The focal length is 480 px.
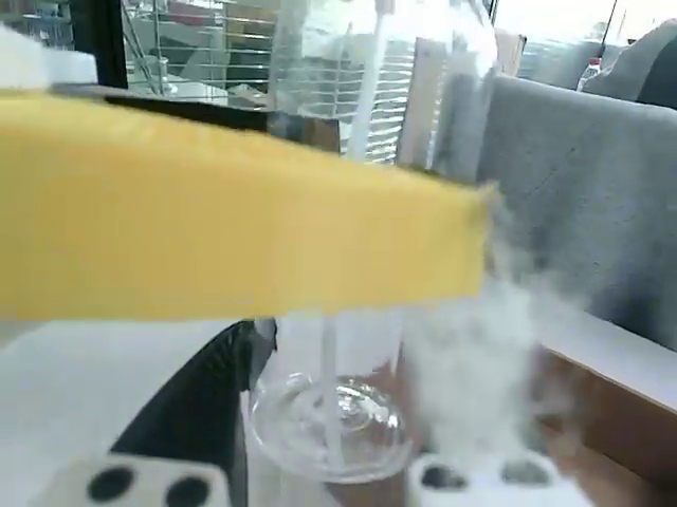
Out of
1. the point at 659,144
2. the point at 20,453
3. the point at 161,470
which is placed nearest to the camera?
the point at 161,470

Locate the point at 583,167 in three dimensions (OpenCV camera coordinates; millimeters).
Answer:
(222, -82, 453)

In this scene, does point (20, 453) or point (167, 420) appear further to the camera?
point (20, 453)

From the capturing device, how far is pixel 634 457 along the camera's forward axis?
0.960 feet

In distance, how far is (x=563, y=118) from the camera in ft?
1.516

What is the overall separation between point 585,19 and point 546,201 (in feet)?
5.582

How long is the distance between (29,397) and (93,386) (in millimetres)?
37

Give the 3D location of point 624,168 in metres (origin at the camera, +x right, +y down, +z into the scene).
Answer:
(0.245, -0.076, 0.427)

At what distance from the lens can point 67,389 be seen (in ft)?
1.034

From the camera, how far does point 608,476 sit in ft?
0.962

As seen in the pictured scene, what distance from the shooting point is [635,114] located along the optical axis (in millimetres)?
415

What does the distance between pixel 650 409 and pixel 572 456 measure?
0.057m

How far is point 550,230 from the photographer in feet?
1.607

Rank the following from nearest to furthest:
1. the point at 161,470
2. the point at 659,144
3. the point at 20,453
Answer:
the point at 161,470, the point at 20,453, the point at 659,144

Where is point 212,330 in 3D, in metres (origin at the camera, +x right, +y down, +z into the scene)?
(-0.112, 0.062, 0.390)

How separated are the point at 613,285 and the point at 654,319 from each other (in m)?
0.045

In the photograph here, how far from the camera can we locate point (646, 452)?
28.6 cm

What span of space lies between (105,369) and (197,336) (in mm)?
69

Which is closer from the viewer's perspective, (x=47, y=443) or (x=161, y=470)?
(x=161, y=470)

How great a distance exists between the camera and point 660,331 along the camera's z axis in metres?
0.436

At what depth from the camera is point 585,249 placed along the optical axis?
1.533 feet

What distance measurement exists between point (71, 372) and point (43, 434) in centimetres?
5.7
